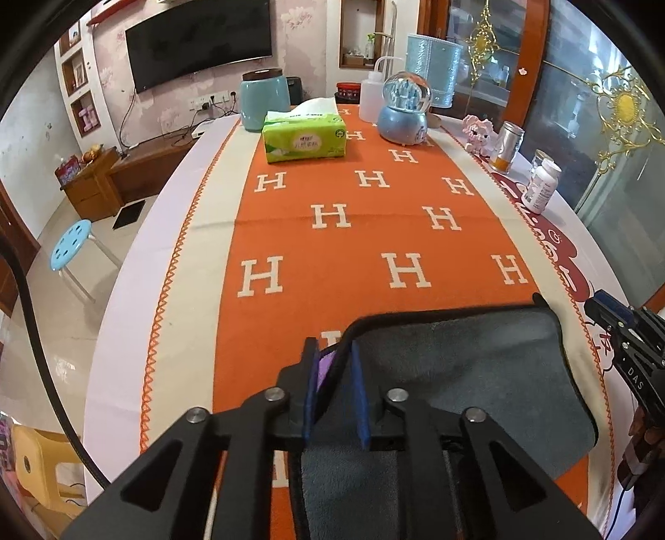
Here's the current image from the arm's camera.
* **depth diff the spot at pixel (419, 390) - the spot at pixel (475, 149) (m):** -0.281
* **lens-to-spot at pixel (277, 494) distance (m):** 0.138
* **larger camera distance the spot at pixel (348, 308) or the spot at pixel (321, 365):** spot at pixel (348, 308)
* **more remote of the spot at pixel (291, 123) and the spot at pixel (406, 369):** spot at pixel (291, 123)
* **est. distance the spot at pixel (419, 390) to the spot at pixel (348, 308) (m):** 0.097
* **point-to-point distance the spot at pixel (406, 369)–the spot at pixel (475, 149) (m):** 0.536
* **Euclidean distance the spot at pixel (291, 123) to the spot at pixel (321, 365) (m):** 0.352
